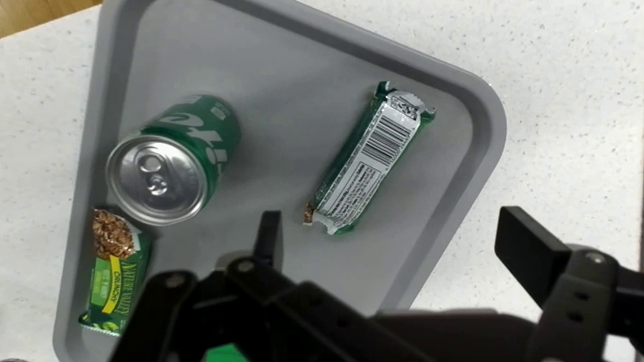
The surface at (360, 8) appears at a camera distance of 0.281 metres.
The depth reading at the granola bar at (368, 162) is 0.300 metres.
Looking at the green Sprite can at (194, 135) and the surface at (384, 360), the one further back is the green Sprite can at (194, 135).
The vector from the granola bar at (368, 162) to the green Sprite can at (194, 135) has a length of 0.133 metres.
